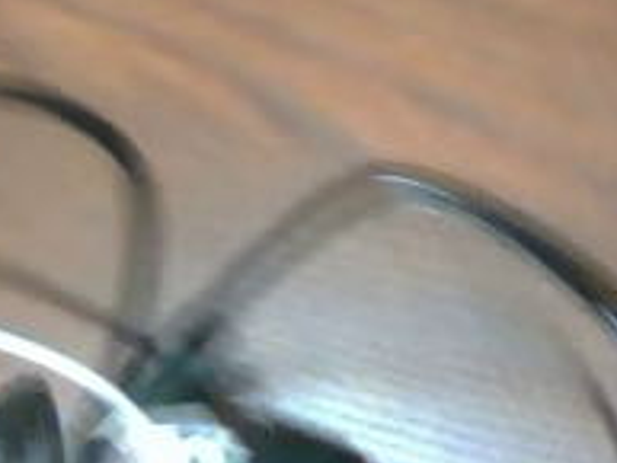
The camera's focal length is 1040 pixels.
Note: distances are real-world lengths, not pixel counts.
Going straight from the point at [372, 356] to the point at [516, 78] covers 8.3 cm.
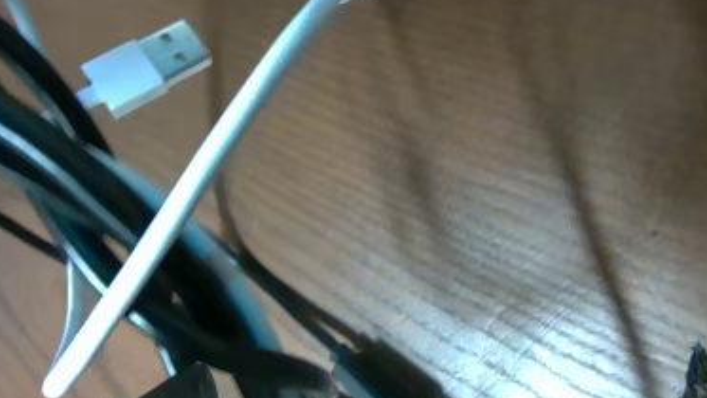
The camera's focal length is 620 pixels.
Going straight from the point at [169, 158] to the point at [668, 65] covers 19.3 cm.
